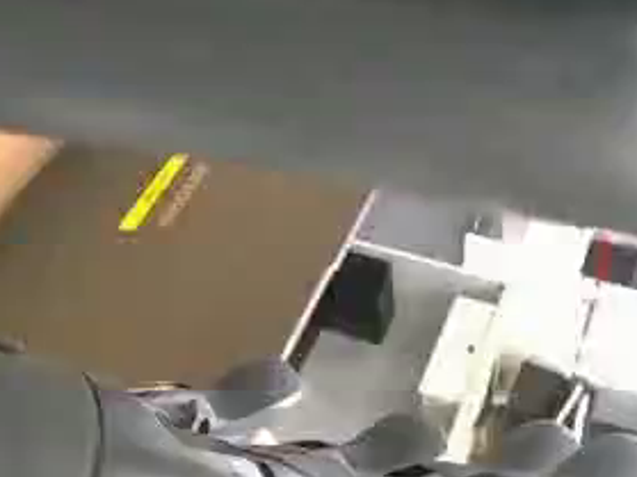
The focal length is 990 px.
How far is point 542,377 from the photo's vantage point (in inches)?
135.29

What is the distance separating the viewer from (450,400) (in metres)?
3.001

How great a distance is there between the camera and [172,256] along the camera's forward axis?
55.4 cm

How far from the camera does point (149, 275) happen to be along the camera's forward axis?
55.1 cm

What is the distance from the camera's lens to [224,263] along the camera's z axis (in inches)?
21.07

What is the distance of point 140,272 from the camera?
555 millimetres

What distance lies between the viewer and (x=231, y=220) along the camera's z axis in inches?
22.09

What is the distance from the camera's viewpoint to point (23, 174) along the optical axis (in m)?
0.653
